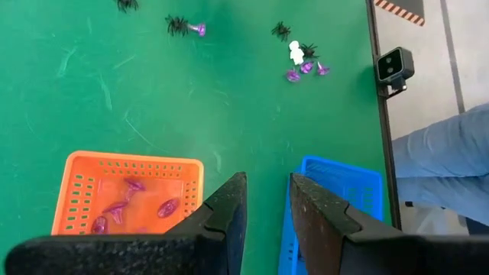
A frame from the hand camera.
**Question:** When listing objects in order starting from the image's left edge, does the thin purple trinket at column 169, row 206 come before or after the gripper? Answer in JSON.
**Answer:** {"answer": "before"}

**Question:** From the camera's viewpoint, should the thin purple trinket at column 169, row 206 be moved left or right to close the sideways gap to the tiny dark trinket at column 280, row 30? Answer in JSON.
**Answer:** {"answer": "right"}

